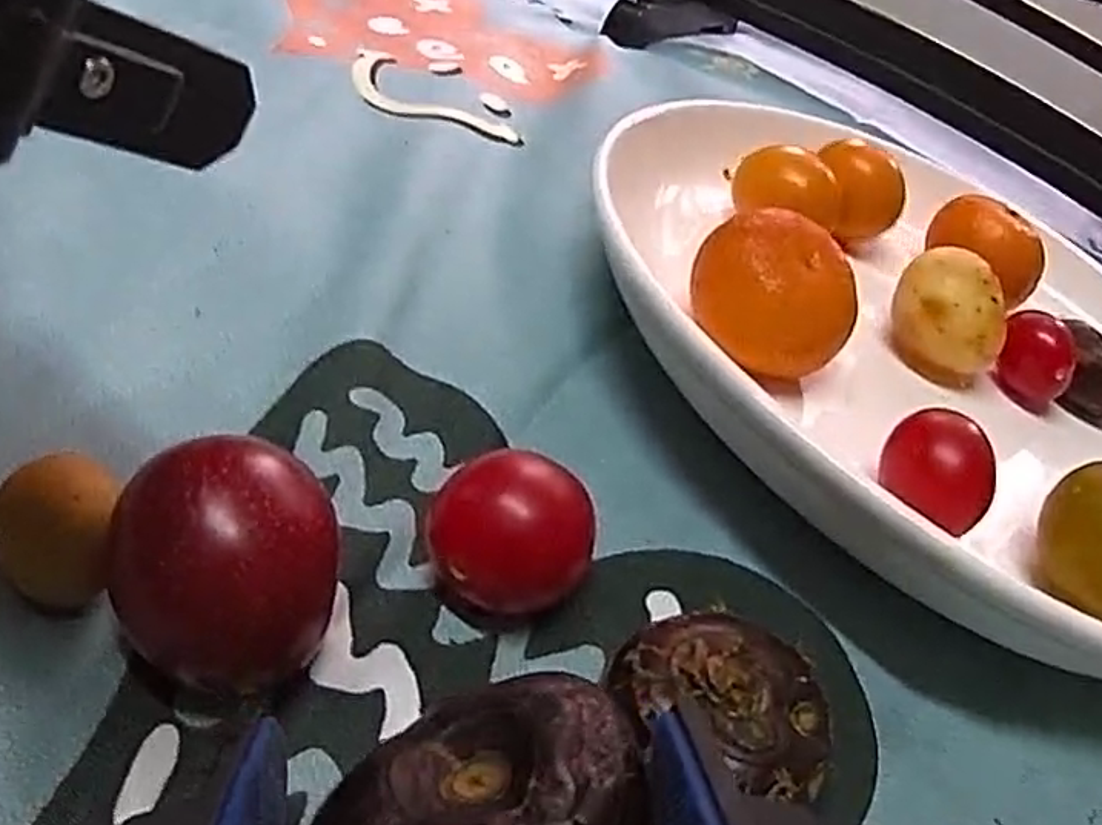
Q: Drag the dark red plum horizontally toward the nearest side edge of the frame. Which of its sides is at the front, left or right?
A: left
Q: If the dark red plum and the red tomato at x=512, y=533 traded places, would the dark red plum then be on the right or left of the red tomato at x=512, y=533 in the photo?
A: right
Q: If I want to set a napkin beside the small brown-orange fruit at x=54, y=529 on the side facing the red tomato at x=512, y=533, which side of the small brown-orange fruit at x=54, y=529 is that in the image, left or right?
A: right
